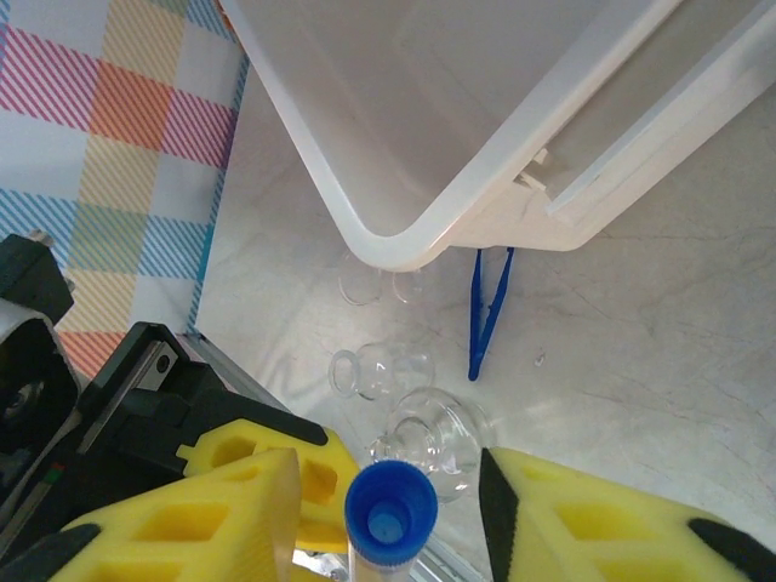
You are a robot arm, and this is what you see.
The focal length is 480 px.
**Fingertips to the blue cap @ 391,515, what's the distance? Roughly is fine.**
8 millimetres, roughly.

